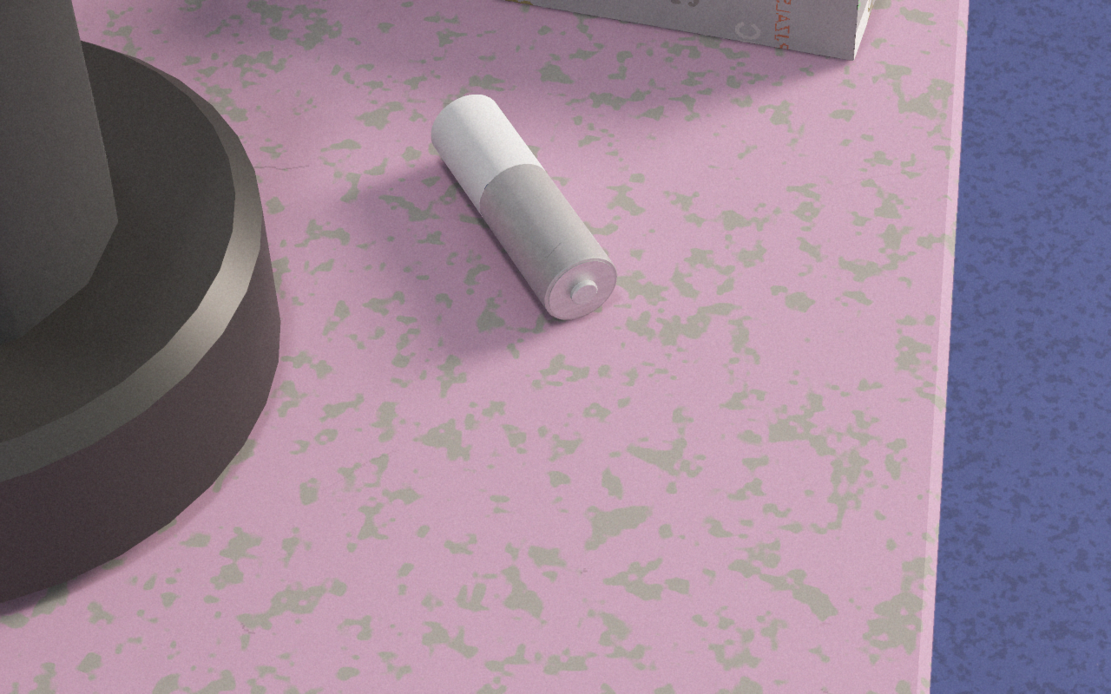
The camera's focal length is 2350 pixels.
<question>From this vantage point, how far off is the spot at [977, 572]? (in centimetres)</question>
<answer>145.4 centimetres</answer>
<question>From this vantage point, how far off is the battery located at [523, 207]? (in centimetres)</question>
<answer>41.8 centimetres</answer>
<question>From this vantage point, how far off is the spot at [97, 65]? (in centimetres)</question>
<answer>41.6 centimetres</answer>
<question>From this vantage point, how far off is the spot at [826, 550]? (in centimetres)</question>
<answer>38.0 centimetres</answer>
<question>From this vantage point, how far off is the spot at [68, 190]? (in centimetres)</question>
<answer>36.4 centimetres</answer>
<question>From this vantage point, how far off is the spot at [700, 369]? (in centimetres)</question>
<answer>40.8 centimetres</answer>
